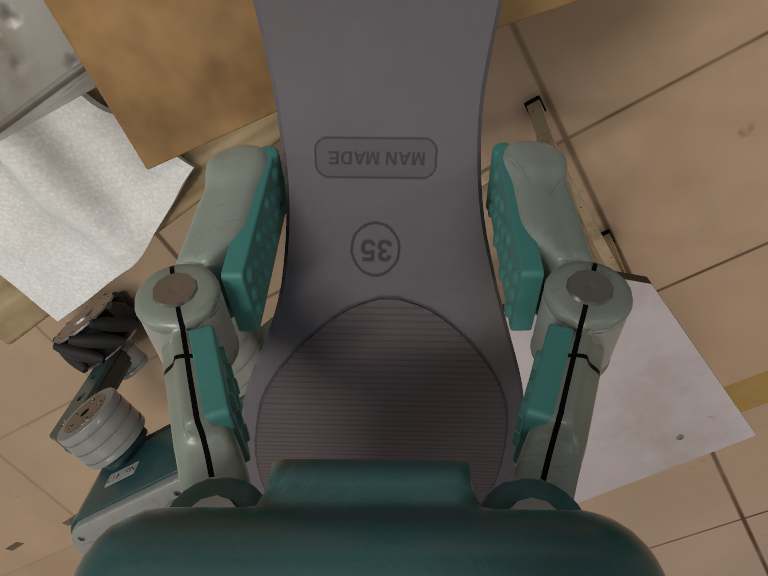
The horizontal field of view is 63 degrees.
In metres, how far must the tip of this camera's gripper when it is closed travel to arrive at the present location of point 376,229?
0.005

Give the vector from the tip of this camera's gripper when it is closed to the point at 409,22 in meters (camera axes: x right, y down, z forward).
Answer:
(0.004, -0.031, -0.008)

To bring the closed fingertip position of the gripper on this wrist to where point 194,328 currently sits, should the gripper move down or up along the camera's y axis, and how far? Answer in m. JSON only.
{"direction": "down", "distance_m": 0.022}

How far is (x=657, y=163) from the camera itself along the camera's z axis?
3.224 ft

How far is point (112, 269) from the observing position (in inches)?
14.70

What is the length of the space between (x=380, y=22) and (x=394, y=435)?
0.268ft

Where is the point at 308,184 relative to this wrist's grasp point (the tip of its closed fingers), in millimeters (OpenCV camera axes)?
(-14, -4, 0)

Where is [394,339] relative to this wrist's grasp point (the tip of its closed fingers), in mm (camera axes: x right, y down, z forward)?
(2, 26, 5)

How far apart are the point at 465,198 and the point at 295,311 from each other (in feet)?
0.13

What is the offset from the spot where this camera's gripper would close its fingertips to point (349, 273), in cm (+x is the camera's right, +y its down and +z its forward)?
(-0.7, 1.3, 0.2)

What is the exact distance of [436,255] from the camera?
0.395ft

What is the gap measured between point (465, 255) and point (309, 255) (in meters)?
0.03

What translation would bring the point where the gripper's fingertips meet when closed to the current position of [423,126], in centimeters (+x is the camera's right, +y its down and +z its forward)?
(0.7, -1.4, -0.3)

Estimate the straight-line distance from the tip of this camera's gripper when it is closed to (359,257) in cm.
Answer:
1.1

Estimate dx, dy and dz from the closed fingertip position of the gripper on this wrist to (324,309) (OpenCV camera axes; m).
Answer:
(-0.012, 0.020, 0.004)

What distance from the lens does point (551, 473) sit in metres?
0.08

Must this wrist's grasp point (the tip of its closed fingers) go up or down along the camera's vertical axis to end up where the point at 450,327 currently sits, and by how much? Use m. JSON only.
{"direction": "down", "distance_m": 0.023}

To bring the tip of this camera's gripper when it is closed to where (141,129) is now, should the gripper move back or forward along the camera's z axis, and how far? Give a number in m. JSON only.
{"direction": "forward", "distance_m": 0.090}

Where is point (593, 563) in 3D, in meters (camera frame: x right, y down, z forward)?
(0.018, 0.024, 0.056)

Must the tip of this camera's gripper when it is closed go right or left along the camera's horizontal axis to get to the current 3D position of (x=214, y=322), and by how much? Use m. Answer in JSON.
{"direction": "left", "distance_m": 0.026}
